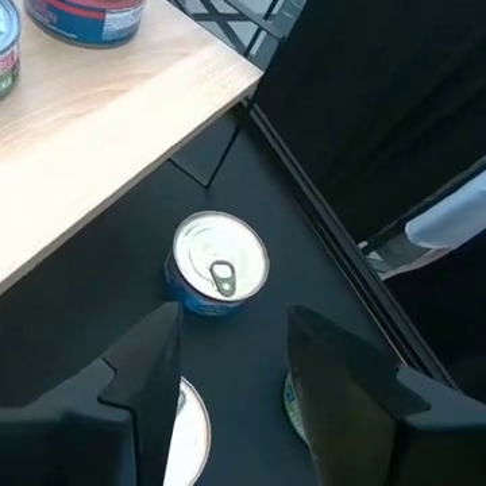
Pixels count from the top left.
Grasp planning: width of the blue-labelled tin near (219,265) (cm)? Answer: about 8 centimeters
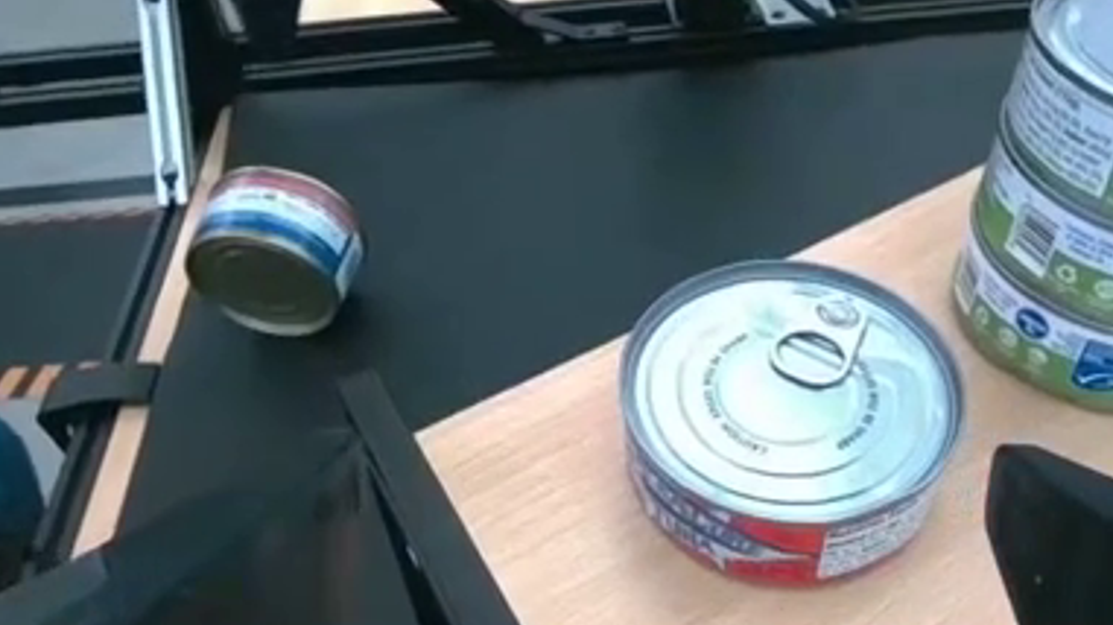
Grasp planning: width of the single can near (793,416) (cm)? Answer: about 8 centimeters
